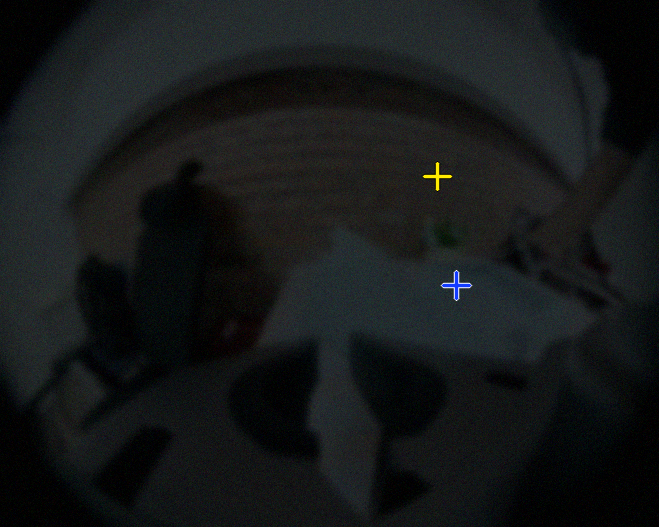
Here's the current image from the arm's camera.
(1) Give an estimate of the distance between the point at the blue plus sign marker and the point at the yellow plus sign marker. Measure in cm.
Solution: 39.6 centimetres
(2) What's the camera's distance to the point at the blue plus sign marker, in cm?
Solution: 34.1 centimetres
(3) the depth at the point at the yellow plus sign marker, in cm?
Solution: 46.0 centimetres
